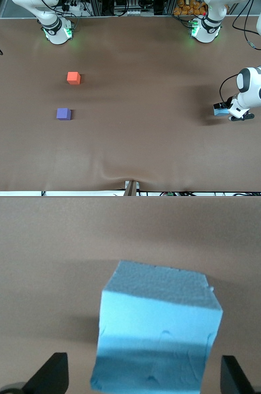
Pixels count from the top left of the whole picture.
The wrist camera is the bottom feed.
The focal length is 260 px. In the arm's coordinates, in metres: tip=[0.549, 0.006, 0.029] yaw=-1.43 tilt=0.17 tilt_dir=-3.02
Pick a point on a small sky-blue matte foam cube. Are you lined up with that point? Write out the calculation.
Small sky-blue matte foam cube: at (155, 333)
Spot straight below the gripper: (144, 370)
Offset right in the image ≈ 0.008 m
Offset up in the image ≈ 0.038 m
Image right, in the arm's axes = (cos(yaw), sin(yaw)) = (cos(-1.43), sin(-1.43)) = (0.140, -0.990)
Image up, in the arm's axes = (-sin(yaw), cos(yaw)) = (0.990, 0.140)
Move = offset right × image right + offset up × image up = 0.008 × (0.140, -0.990) + 0.038 × (0.990, 0.140) = (0.039, -0.003) m
Goal = tip + move = (0.549, 0.006) + (0.039, -0.003) = (0.588, 0.003) m
Length of the move = √(0.039² + (-0.003)²) = 0.039 m
Lined up (within 0.02 m)? 0.039 ≥ 0.02, so no
